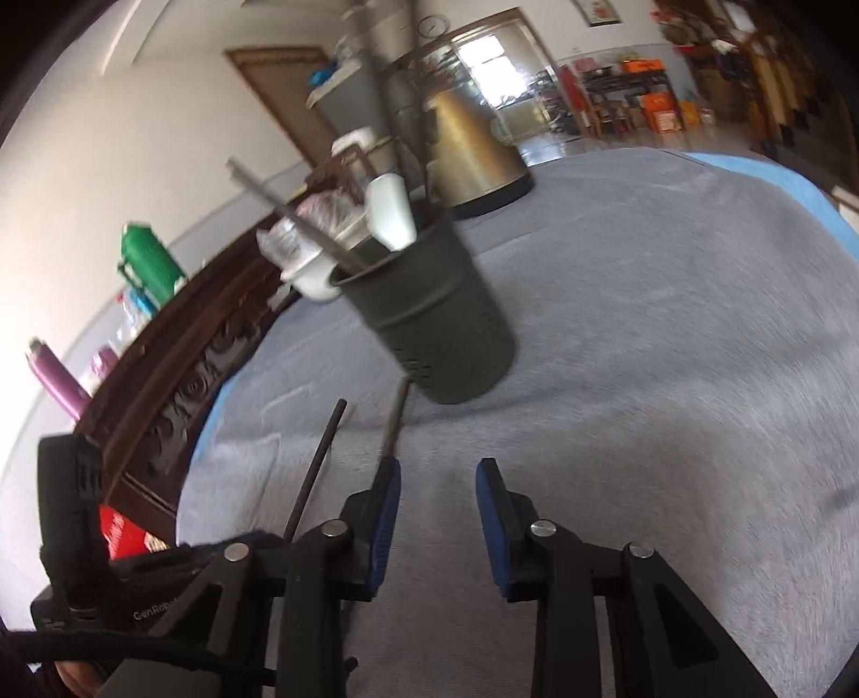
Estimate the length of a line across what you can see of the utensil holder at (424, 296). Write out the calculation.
Physical size ~ 6.3 cm
Edge pixels: (381, 340), (485, 283)
Apparent size = sqrt((485 - 381)**2 + (340 - 283)**2) = 119 px
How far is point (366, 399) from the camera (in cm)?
25.6
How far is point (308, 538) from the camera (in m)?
0.07
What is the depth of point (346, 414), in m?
0.26
